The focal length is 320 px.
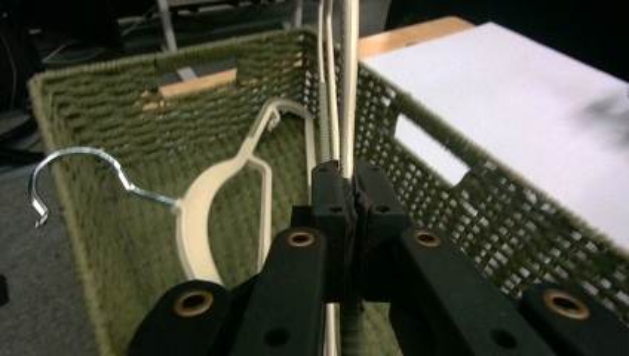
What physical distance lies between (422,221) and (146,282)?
0.255 meters

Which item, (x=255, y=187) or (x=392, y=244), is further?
(x=255, y=187)

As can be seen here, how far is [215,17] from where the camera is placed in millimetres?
2062

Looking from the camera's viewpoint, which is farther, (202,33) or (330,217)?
(202,33)

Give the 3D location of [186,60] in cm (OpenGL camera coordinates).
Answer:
(-12.0, 11.1, -30.0)

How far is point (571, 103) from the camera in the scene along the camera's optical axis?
553mm

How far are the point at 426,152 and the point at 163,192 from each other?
316mm

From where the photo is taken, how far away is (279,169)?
362mm

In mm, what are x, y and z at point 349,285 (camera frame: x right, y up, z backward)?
(9, -29, -87)

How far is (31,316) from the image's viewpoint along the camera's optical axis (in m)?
0.834

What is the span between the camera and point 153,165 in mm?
346

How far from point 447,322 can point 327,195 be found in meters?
0.046

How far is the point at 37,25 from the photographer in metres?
1.537

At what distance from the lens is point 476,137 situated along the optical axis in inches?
17.84

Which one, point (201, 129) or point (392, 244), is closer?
point (392, 244)

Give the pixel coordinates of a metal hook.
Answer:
(82, 150)

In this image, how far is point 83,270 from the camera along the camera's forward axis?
15.0 centimetres

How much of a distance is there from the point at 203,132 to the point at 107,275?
21.1cm
